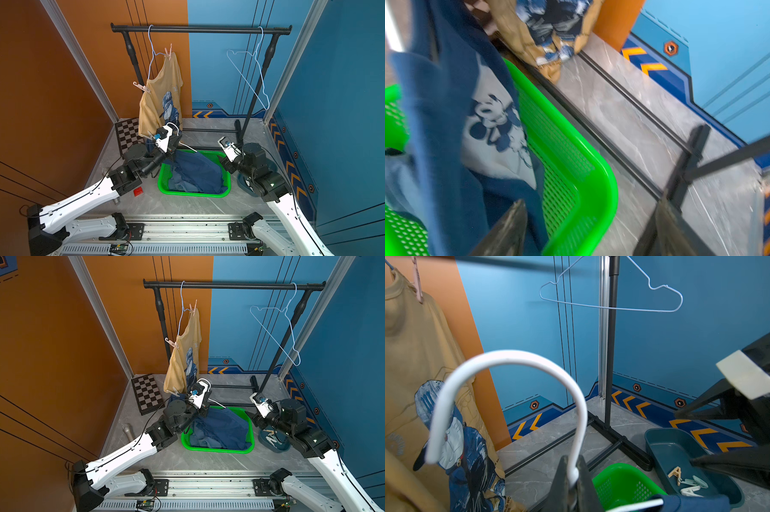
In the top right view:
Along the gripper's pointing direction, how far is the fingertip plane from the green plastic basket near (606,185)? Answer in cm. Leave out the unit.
16.5
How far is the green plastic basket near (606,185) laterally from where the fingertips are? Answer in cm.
2.2 to the right
